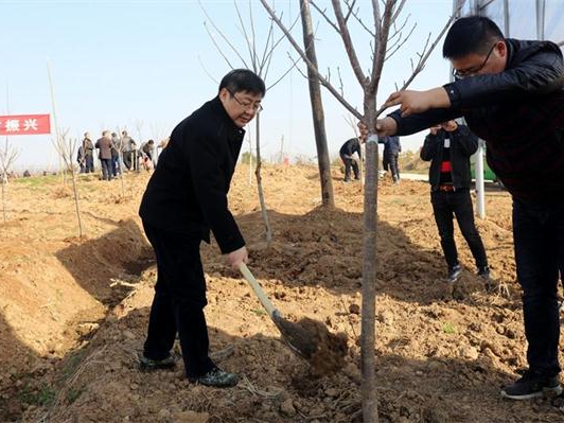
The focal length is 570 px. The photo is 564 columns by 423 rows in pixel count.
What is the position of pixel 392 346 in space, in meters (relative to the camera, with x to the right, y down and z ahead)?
(0.77, 0.93, 3.97)

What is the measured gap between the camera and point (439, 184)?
526 centimetres

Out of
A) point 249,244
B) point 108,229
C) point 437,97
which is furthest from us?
point 108,229

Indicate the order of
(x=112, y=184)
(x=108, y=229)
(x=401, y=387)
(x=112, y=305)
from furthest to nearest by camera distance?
(x=112, y=184), (x=108, y=229), (x=112, y=305), (x=401, y=387)

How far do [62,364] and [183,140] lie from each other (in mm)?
2769

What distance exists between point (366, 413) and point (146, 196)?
5.41 feet

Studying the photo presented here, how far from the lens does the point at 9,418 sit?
159 inches

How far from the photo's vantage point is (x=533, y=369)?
3.07 metres

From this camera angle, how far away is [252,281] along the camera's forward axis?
305 cm

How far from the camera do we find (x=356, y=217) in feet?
30.5

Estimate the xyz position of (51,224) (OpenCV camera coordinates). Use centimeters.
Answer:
(-402, 22, 999)

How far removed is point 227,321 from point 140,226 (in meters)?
6.63

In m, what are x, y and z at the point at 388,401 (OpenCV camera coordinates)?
(0.52, 0.92, 2.80)

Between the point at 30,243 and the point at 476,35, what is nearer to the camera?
the point at 476,35

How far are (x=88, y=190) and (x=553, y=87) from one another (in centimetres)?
1481

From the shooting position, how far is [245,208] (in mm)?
12146

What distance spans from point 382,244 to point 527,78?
205 inches

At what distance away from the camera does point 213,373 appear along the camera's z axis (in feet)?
10.7

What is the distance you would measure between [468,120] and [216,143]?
1.24 m

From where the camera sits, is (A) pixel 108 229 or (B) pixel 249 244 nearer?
(B) pixel 249 244

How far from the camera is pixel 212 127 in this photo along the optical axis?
298cm

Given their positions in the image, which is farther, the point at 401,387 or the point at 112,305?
the point at 112,305

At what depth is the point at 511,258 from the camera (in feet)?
20.9
